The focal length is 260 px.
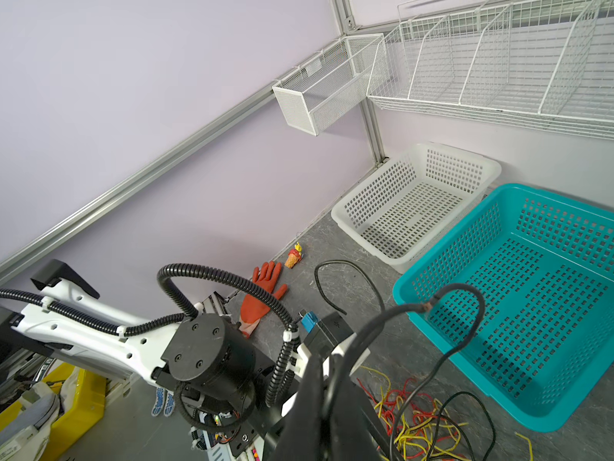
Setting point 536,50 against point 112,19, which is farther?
point 112,19

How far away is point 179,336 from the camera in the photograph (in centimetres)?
26.6

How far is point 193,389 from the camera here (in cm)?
29.1

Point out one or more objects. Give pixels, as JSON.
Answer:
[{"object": "black cable", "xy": [386, 315]}]

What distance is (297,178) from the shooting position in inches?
32.59

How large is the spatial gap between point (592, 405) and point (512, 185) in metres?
0.355

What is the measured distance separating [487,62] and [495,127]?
14.0cm

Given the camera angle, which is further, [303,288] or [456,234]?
[303,288]

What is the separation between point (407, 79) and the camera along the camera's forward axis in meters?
0.654

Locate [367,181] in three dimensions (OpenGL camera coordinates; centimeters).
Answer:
(17.2, 13.0, -70.7)

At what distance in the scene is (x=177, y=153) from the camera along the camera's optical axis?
609 mm

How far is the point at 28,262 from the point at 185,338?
52.6 cm

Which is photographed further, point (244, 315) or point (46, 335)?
point (244, 315)

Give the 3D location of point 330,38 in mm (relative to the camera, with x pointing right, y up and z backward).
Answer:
(68, 504, -706)

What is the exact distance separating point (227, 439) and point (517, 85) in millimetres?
867

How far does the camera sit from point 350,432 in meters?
0.062

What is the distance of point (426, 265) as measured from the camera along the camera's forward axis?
485 millimetres

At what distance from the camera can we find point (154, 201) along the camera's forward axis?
0.645 m
